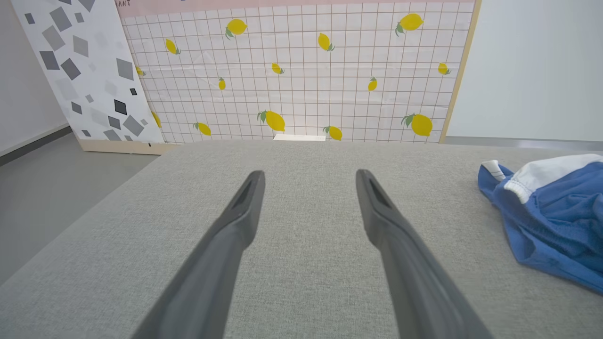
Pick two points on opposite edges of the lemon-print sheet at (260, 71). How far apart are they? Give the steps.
Physical size: about 124.2 cm
Edges: (136, 71), (458, 71)
Size in the image = 458 - 136 = 322 px
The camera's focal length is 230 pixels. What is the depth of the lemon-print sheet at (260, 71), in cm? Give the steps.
Depth = focal length * physical size / size in the image = 230 * 124.2 / 322 = 88.7 cm
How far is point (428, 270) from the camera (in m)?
0.07
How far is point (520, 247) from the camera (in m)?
0.21
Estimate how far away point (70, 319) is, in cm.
19.1
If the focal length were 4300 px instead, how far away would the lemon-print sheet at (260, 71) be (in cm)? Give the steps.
Depth = focal length * physical size / size in the image = 4300 * 124.2 / 322 = 1658.6 cm
